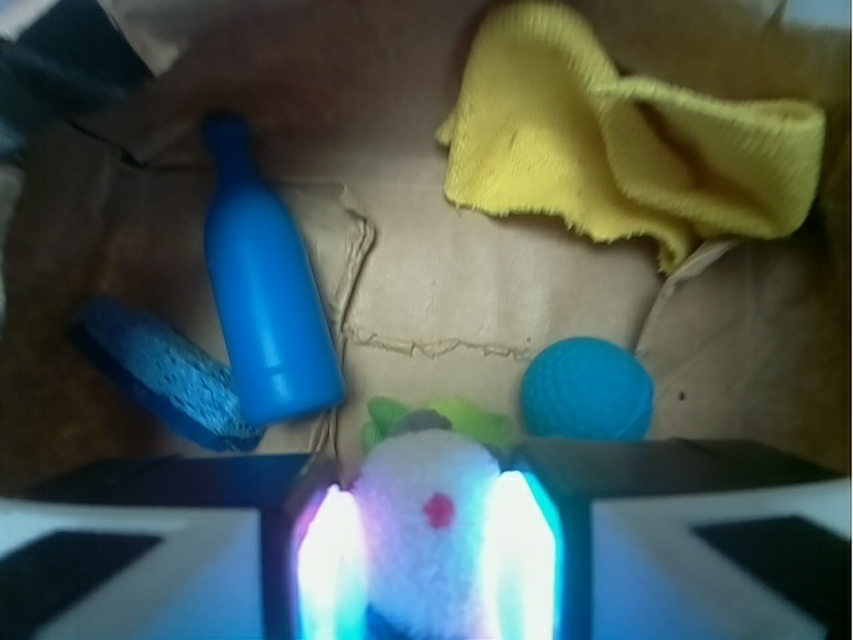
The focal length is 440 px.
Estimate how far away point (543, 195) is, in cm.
15.4
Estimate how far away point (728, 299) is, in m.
0.160
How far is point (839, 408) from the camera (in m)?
0.140
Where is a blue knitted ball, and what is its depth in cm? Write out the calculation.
Pixel: (588, 390)
Edge pixels: (521, 388), (653, 388)
Size in pixels = 653 - 521 = 132 px
Real size ≈ 3.9 cm
Depth = focal length · real size / size in pixels = 440 · 3.9 / 132 = 13.0 cm
